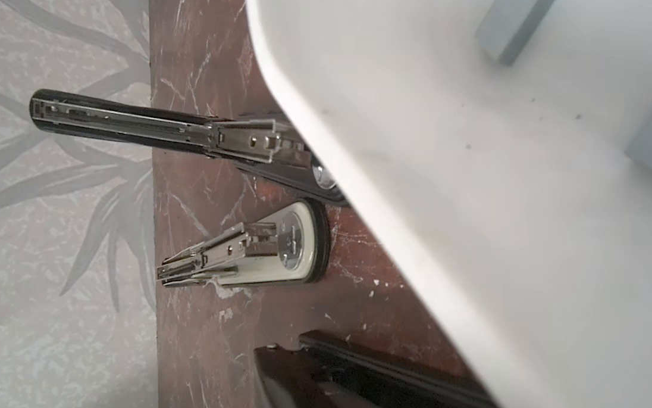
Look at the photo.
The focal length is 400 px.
camera to point [56, 267] distance pls
Give it in centimetres. Return JSON.
Answer: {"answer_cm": 62.4}
What's the distance between point [56, 267] and point [354, 348], in centimetres? Return JSON.
Answer: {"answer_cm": 59.5}
Where along the depth axis is point [22, 206], counting from the camera, in centimetres? Return JSON.
Answer: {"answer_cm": 61.3}
